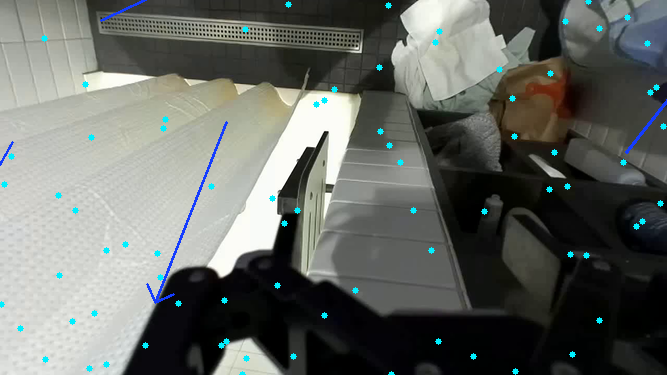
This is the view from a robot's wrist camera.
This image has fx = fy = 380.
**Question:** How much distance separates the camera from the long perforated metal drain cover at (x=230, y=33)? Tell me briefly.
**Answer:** I'd estimate 1294 millimeters.

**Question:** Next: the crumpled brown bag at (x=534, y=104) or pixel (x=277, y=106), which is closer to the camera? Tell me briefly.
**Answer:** The crumpled brown bag at (x=534, y=104) is closer.

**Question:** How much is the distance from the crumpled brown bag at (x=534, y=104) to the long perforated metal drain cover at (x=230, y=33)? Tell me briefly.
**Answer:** Just about 972 millimeters.

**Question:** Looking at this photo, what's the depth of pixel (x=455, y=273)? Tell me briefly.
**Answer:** I'd say 351 millimeters.

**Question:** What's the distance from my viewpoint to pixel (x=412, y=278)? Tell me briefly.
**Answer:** Close to 343 millimeters.

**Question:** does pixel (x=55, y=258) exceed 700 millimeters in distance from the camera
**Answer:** no

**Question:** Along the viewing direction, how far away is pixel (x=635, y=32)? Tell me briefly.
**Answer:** Close to 601 millimeters.

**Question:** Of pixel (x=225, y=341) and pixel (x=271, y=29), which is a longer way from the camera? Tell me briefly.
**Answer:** I think pixel (x=271, y=29).

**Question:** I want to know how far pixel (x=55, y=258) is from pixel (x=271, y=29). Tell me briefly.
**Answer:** Looks like 1064 millimeters.

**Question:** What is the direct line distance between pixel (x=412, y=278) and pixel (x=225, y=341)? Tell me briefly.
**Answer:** Approximately 254 millimeters.

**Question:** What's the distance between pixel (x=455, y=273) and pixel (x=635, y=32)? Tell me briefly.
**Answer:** My estimate is 547 millimeters.

